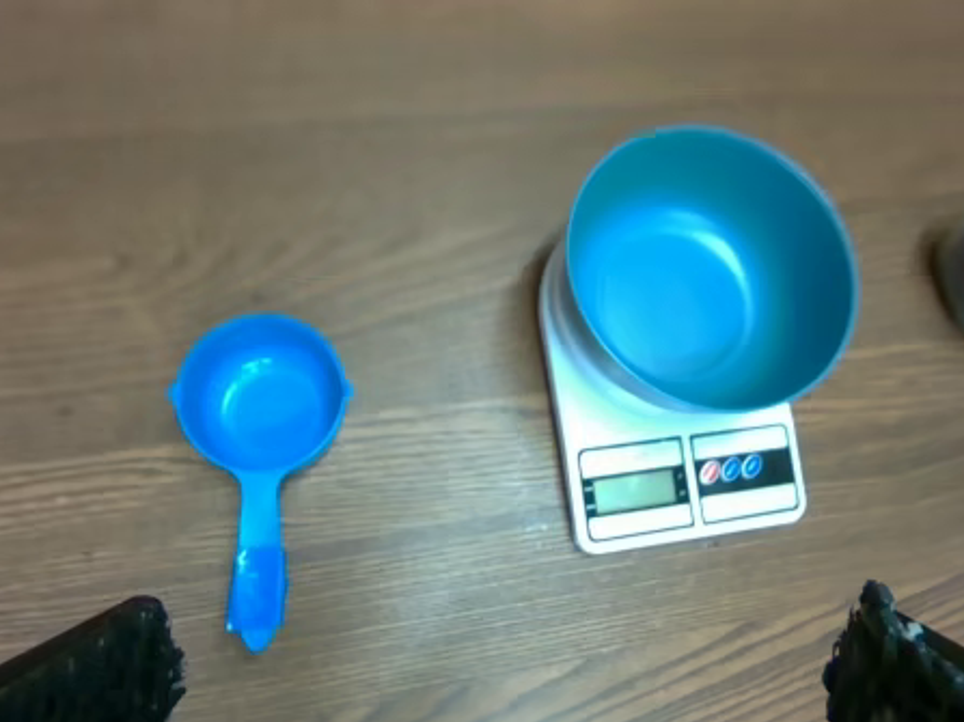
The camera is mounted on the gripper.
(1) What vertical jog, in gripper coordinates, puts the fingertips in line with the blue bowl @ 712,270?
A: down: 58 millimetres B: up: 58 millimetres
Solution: A
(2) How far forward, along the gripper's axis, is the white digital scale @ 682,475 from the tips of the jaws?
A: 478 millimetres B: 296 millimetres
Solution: B
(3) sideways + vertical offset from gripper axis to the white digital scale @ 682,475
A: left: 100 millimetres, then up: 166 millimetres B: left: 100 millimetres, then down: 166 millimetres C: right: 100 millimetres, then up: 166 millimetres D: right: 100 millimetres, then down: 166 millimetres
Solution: D
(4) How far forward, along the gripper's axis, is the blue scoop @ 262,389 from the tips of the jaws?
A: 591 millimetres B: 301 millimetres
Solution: B
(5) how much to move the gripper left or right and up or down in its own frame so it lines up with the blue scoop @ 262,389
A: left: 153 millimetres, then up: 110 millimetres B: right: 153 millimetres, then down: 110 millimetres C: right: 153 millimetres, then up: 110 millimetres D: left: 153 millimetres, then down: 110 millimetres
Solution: D
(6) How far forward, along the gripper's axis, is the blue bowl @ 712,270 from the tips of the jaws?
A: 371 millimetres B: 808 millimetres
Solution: A
